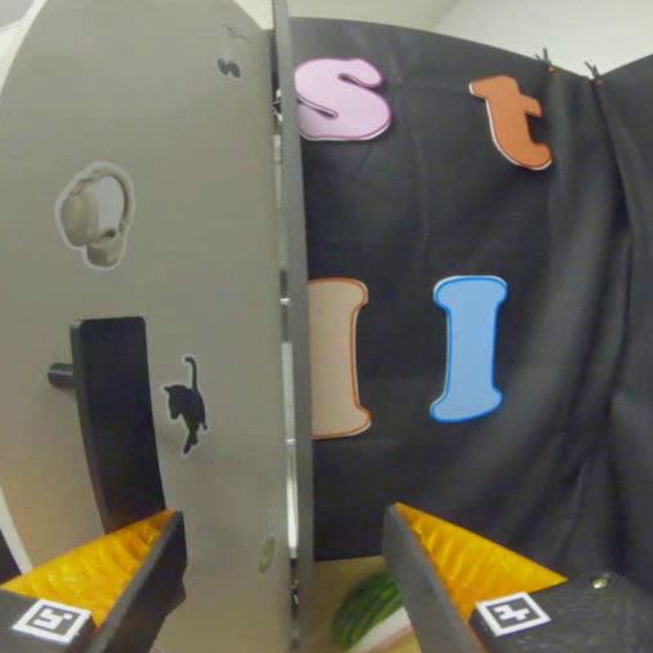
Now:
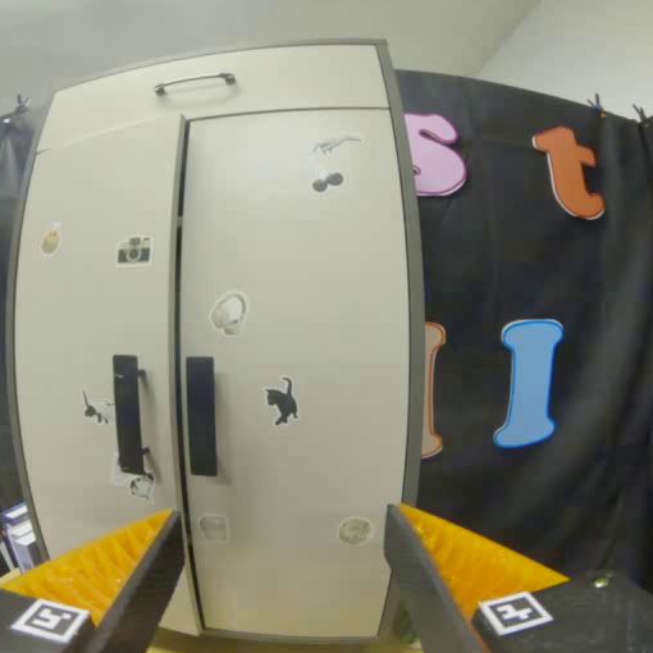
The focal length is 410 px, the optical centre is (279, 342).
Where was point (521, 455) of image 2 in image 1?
[464, 430]
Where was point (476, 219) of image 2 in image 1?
[403, 166]
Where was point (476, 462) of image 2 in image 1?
[412, 439]
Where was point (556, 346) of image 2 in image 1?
[499, 307]
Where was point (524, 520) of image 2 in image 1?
[471, 504]
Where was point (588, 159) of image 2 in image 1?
[533, 109]
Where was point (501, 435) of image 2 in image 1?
[439, 408]
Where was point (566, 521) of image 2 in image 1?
[520, 505]
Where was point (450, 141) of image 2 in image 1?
[373, 85]
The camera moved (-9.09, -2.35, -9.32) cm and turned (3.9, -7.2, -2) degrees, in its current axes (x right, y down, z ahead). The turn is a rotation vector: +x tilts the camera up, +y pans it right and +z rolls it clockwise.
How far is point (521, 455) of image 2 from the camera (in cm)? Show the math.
Same point in image 1: (464, 430)
Lens distortion: too large to triangulate
Depth by eye ≈ 78.2 cm
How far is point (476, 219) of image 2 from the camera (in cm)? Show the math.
Same point in image 1: (403, 166)
Lens distortion: too large to triangulate
Depth by eye ≈ 76.5 cm
